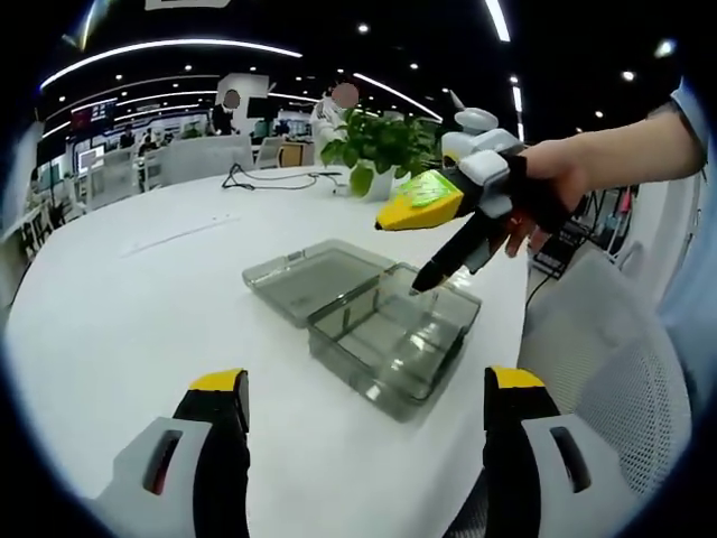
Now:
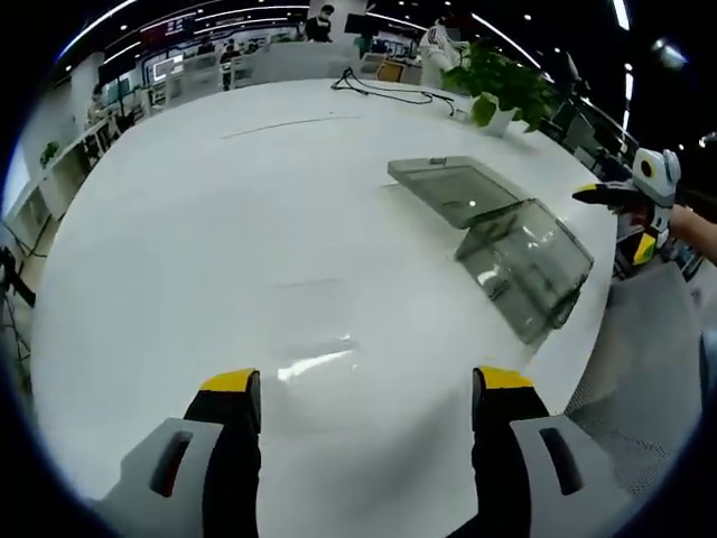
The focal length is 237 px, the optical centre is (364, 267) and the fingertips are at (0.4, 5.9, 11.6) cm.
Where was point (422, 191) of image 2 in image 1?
[267, 296]
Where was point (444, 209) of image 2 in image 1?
[289, 310]
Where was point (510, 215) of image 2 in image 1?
[371, 292]
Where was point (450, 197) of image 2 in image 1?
[299, 295]
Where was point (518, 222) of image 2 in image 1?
[385, 294]
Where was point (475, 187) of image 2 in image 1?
[337, 271]
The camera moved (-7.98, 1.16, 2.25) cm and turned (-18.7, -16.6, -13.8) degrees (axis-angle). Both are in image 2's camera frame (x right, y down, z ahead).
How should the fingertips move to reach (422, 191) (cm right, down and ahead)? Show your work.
In image 1: (267, 296)
Lens distortion: too large to triangulate
Estimated depth ~ 21.8 cm
Right of the camera ~ 5.7 cm
Down from the camera ~ -7.5 cm
From the fingertips = (right, down, depth) - fingertips = (5.7, -7.5, 21.8) - (0.4, 5.9, 11.6) = (5.3, -13.4, 10.2) cm
Between the fingers? no
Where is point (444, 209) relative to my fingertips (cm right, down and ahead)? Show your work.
In image 1: (289, 310)
Lens distortion: too large to triangulate
Estimated depth ~ 20.1 cm
Right of the camera ~ 7.2 cm
Down from the camera ~ -5.3 cm
From the fingertips = (right, down, depth) - fingertips = (7.2, -5.3, 20.1) - (0.4, 5.9, 11.6) = (6.8, -11.2, 8.5) cm
Between the fingers? no
